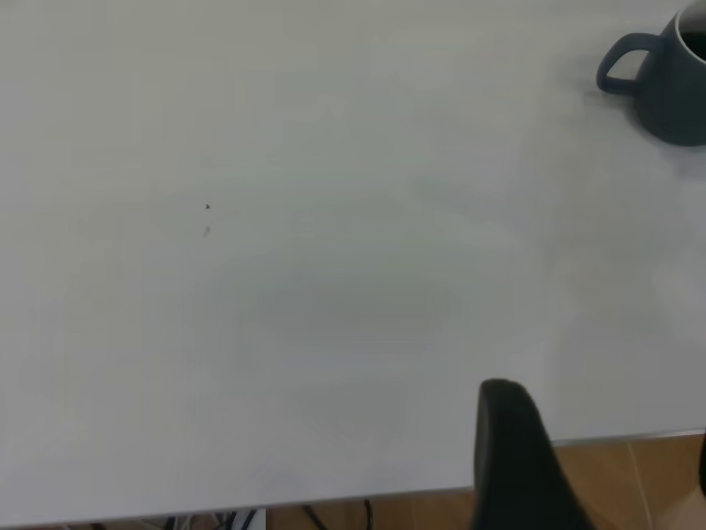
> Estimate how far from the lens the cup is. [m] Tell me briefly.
0.515 m or so.
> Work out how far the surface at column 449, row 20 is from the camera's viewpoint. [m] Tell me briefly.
About 0.625 m.
